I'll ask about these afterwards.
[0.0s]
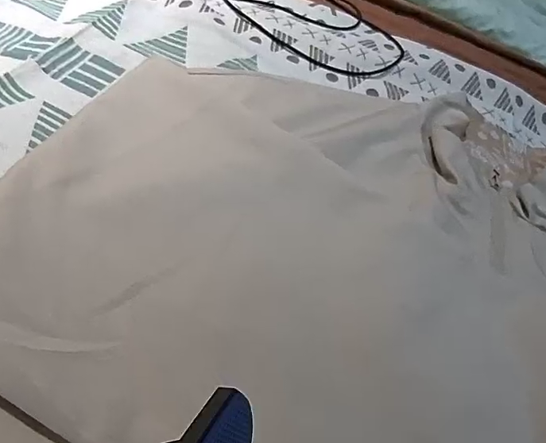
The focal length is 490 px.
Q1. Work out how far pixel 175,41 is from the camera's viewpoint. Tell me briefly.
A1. About 17.1 inches.

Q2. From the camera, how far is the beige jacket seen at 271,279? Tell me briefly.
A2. About 10.4 inches from the camera.

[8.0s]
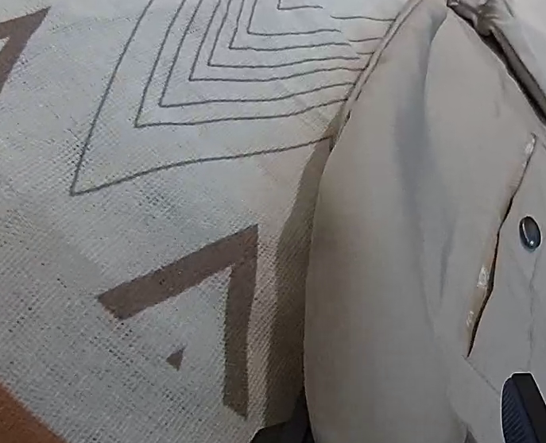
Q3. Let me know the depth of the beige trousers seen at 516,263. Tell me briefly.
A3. Approximately 6.7 inches.

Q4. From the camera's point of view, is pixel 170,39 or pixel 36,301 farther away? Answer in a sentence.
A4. Pixel 170,39 is more distant.

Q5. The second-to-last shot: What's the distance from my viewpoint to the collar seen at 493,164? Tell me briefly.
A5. About 16.5 inches from the camera.

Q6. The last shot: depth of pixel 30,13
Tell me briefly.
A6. 4.3 inches or so.

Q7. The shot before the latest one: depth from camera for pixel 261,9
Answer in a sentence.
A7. The depth is 21.1 inches.

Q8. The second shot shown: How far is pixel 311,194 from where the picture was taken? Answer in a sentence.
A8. It's 5.3 inches away.

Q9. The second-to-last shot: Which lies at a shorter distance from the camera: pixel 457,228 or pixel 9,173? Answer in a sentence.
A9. That would be pixel 9,173.

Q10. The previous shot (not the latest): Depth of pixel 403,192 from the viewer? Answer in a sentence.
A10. It's roughly 13.7 inches from the lens.

